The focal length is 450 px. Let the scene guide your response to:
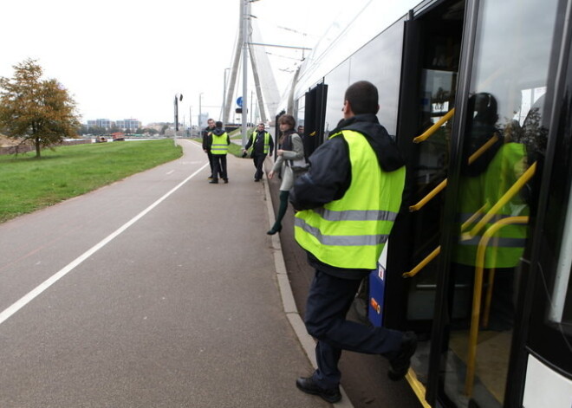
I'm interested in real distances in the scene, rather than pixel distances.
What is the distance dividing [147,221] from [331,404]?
6383 millimetres

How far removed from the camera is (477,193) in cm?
216

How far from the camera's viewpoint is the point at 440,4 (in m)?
2.44

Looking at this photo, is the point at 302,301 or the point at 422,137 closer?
the point at 422,137

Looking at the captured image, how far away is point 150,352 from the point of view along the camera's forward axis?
3.66 meters

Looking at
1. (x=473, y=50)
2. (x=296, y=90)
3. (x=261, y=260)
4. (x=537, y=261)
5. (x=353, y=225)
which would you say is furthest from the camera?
(x=296, y=90)

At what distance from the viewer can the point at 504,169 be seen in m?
2.00

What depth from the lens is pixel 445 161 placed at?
297 cm

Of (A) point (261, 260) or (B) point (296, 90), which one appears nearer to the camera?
(A) point (261, 260)

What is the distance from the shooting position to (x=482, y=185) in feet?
7.04

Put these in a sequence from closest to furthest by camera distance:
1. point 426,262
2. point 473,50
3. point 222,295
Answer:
1. point 473,50
2. point 426,262
3. point 222,295

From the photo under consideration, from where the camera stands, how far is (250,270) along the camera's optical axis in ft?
19.0

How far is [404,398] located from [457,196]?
1.64m

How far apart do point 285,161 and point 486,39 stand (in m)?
5.32

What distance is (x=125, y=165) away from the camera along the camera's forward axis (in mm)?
21312

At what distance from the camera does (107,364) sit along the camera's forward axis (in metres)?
3.46

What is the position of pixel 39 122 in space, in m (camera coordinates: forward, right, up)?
(31.61, -17.37, 5.74)

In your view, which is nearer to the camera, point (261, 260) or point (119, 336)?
point (119, 336)

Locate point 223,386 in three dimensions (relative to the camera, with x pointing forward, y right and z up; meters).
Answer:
(3.19, -0.45, -1.30)

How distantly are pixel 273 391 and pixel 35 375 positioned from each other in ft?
5.76

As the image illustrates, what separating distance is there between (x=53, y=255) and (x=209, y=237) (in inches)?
90.2

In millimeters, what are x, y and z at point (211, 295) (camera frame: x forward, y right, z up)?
(4906, -810, -1005)

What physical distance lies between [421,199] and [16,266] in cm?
536
